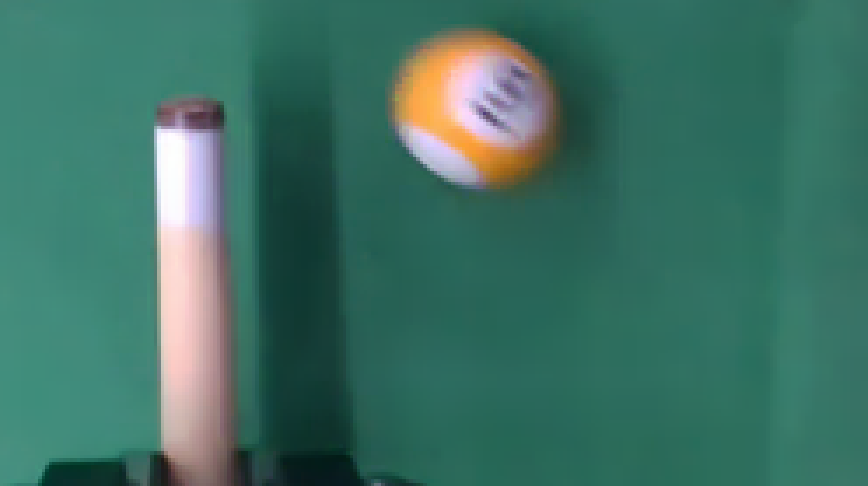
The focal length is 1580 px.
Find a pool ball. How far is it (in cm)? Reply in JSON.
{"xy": [477, 106], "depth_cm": 25.5}
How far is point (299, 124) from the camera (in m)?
0.279
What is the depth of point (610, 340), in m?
0.288
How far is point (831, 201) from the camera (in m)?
0.270
